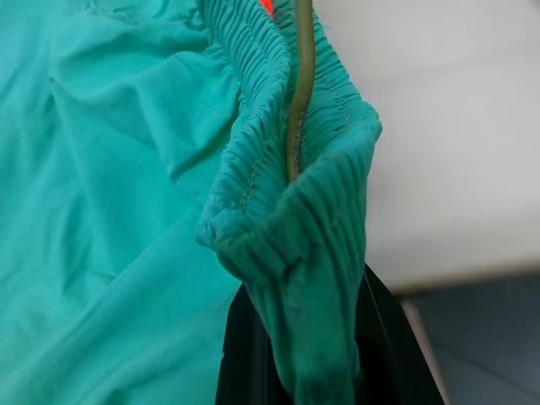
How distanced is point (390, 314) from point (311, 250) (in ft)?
0.067

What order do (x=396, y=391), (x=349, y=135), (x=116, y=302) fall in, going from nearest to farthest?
(x=396, y=391) < (x=349, y=135) < (x=116, y=302)

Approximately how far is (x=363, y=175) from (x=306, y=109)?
0.102ft

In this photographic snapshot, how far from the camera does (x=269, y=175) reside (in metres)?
0.076

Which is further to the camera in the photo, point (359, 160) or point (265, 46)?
point (265, 46)

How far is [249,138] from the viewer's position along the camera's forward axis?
78 mm

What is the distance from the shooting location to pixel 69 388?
0.119 m

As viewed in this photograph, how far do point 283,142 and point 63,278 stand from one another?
119 mm

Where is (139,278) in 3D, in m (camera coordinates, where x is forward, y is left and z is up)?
(0.123, 0.047, -0.028)

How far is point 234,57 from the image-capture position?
11.4 cm

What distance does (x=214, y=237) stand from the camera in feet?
0.206

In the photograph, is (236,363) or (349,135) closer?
(236,363)

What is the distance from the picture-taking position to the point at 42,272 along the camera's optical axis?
148 millimetres

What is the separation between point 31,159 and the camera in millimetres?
164

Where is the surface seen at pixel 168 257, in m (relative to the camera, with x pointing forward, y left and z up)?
(0.125, 0.036, -0.021)

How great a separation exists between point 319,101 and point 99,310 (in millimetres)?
107

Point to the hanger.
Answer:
[299,94]

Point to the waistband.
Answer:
(287, 212)

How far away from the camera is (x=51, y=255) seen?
0.149m
